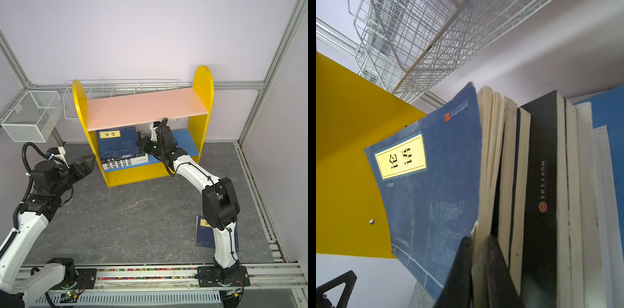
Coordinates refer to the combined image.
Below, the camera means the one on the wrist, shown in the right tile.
**The yellow label near (401, 156): how do the jaws need to move on all three axes to get there?**
Left by 7 centimeters, up by 0 centimeters, forward by 9 centimeters

